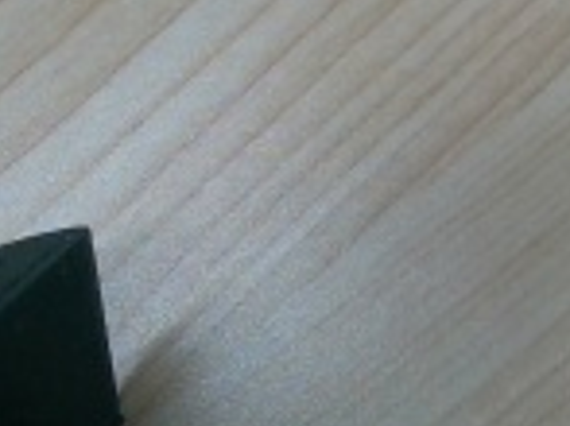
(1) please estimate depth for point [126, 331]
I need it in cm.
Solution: roughly 10.7 cm
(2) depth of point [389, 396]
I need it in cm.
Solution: roughly 9.7 cm
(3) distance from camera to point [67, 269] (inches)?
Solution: roughly 3.2 in
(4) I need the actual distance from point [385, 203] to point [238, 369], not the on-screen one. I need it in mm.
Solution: roughly 28 mm
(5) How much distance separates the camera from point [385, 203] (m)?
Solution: roughly 0.108 m
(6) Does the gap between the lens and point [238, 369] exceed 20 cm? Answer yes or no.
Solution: no
